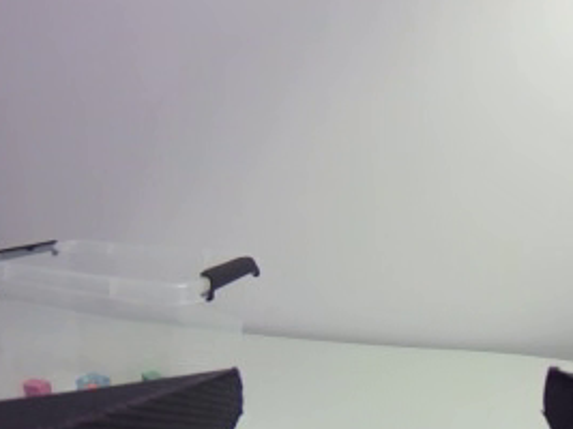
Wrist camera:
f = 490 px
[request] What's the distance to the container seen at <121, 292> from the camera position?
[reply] 14.9 in.
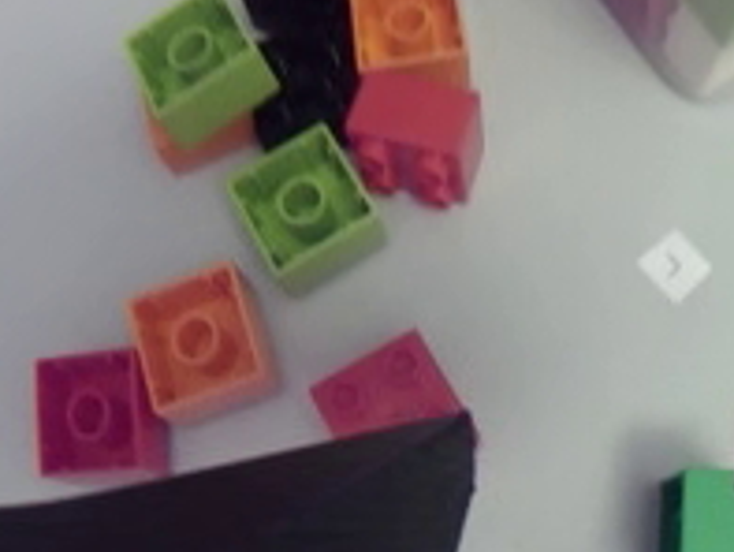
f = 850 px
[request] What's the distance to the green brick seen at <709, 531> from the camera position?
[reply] 6.8 in.
